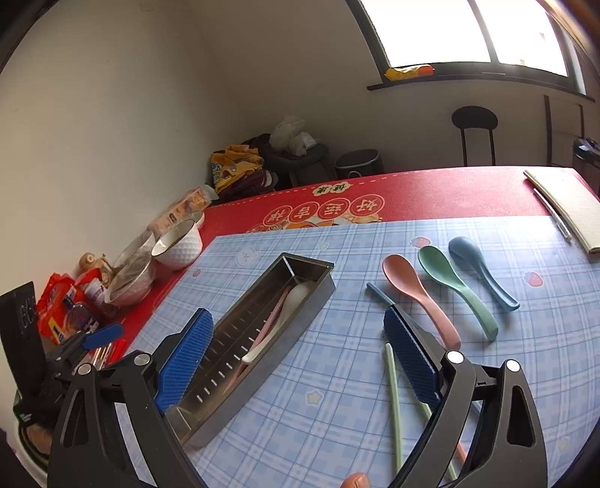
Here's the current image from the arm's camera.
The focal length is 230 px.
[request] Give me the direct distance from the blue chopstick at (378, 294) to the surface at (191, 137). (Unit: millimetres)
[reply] about 1104 mm
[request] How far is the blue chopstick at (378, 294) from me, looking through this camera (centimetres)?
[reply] about 26.1 cm
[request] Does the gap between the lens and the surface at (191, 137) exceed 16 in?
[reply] yes
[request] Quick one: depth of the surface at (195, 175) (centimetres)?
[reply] about 99.7 cm
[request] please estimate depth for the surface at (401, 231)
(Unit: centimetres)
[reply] about 34.0 cm
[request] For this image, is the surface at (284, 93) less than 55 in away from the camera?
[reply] yes
